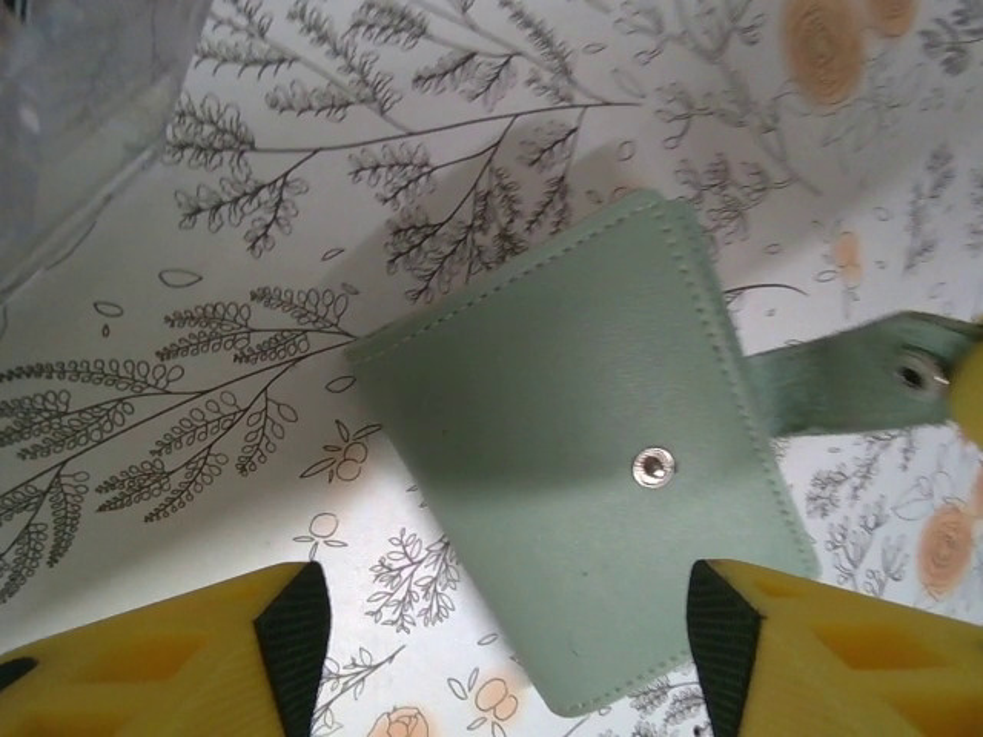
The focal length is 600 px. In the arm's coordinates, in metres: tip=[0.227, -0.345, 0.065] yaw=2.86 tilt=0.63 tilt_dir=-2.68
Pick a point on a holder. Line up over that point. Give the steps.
Holder: at (584, 461)
Where the gripper would land: (407, 513)
Error right in the picture ≈ 0.031 m
Error up in the picture ≈ 0.013 m
Picture right, in the arm's axes = (cos(yaw), sin(yaw)) = (cos(2.86), sin(2.86)) = (-0.961, 0.278)
Picture up, in the arm's axes = (-sin(yaw), cos(yaw)) = (-0.278, -0.961)
Move = error right × picture right + error up × picture up = 0.031 × (-0.961, 0.278) + 0.013 × (-0.278, -0.961) = (-0.033, -0.004) m
Goal = tip + move = (0.227, -0.345) + (-0.033, -0.004) = (0.194, -0.349) m
Distance to move = √((-0.033)² + (-0.004)²) = 0.033 m
Lined up to begin with (within 0.02 m)? 0.033 ≥ 0.02, so no
